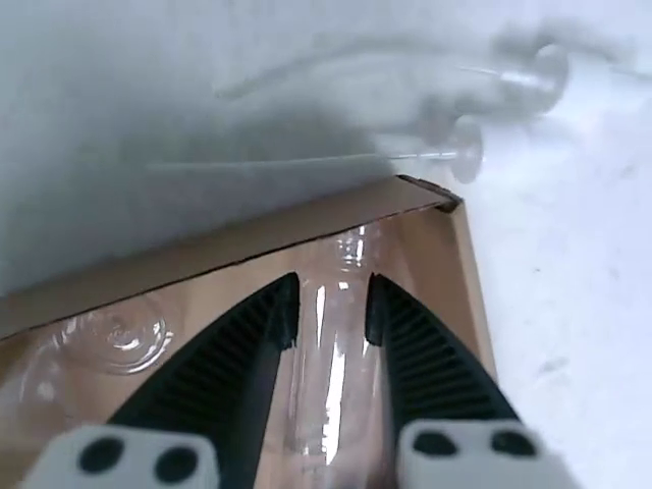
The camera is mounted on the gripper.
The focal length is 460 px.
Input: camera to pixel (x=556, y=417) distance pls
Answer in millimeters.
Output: 206 millimeters
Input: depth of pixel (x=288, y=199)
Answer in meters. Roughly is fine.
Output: 0.17 meters
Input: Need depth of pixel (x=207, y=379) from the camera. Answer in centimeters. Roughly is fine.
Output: 10 centimeters
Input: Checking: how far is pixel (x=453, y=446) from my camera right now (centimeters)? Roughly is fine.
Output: 8 centimeters
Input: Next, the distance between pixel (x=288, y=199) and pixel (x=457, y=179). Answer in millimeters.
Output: 65 millimeters
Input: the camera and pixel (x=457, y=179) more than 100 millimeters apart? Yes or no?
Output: Yes
